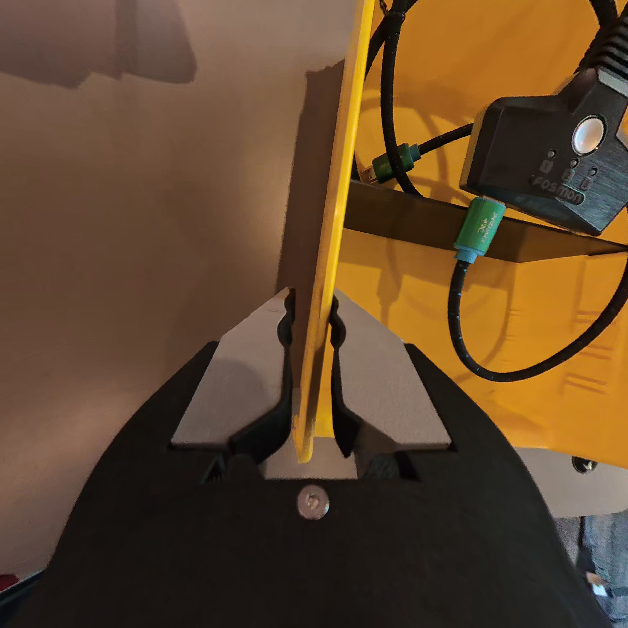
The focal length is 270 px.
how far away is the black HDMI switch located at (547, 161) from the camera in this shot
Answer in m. It's about 0.118 m away.
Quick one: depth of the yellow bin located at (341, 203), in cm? I'd estimate 11.2 cm.
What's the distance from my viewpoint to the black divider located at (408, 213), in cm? That's 17.4 cm.
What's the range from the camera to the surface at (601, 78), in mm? 107 mm.
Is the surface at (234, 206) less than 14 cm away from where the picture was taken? No
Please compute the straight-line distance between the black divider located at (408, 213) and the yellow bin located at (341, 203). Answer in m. ~0.081 m
